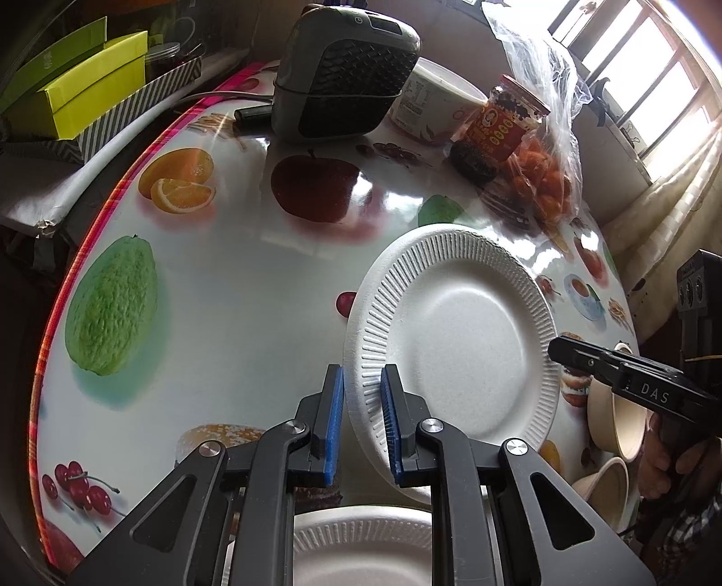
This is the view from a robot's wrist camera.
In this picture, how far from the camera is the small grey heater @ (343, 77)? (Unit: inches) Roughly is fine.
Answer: The small grey heater @ (343, 77) appears at a camera distance of 6 in.
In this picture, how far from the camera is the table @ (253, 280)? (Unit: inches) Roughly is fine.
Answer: The table @ (253, 280) appears at a camera distance of 6 in.
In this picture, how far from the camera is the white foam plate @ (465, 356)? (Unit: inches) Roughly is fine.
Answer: The white foam plate @ (465, 356) appears at a camera distance of 6 in.
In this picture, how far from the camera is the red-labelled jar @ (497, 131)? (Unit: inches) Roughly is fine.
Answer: The red-labelled jar @ (497, 131) appears at a camera distance of 9 in.
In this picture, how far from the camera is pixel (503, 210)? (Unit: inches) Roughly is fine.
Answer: Pixel (503, 210) appears at a camera distance of 11 in.
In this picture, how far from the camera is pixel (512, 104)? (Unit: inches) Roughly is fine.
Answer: Pixel (512, 104) appears at a camera distance of 8 in.
